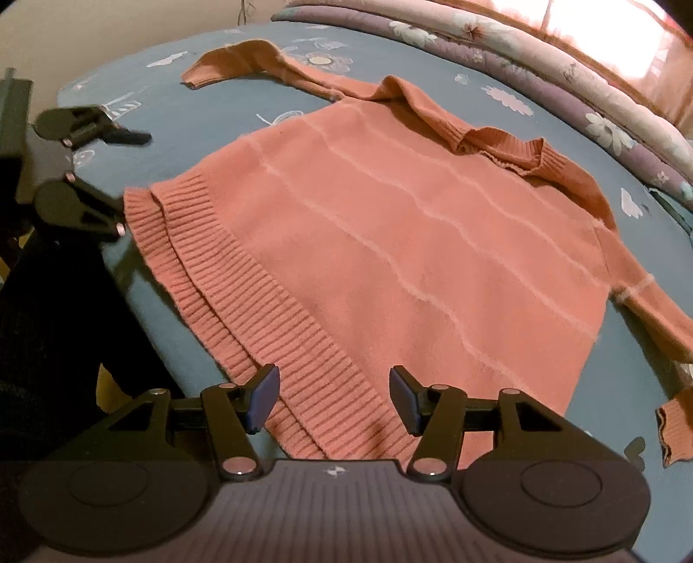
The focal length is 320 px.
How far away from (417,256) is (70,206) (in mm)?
287

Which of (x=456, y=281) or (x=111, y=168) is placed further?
(x=111, y=168)

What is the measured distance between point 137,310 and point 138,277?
3.3 cm

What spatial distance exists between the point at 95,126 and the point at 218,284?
20.5 cm

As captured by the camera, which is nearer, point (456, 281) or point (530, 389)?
point (530, 389)

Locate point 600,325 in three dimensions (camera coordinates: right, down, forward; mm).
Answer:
(263, 28, 238)

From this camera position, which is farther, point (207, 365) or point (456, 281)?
point (456, 281)

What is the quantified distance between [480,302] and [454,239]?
71mm

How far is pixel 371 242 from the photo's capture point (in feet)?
0.890

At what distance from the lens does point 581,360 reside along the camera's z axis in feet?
0.716

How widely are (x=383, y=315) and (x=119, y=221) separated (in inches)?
9.04

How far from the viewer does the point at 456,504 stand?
44mm

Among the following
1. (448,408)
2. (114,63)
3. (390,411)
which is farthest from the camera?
(114,63)

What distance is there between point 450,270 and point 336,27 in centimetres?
121.4

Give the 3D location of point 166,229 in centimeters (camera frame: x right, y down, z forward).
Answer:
(-15.3, -6.1, 25.9)

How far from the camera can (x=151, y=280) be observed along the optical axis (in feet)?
0.800

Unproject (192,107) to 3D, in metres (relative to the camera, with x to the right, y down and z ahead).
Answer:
(-0.237, -0.314, 0.430)

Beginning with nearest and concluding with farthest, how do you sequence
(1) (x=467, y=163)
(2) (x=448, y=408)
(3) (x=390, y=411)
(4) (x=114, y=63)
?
1. (2) (x=448, y=408)
2. (3) (x=390, y=411)
3. (1) (x=467, y=163)
4. (4) (x=114, y=63)

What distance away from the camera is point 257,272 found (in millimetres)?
245

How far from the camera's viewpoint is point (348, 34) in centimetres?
83.7

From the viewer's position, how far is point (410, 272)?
25.6 cm

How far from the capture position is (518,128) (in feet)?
1.652

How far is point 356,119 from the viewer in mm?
398
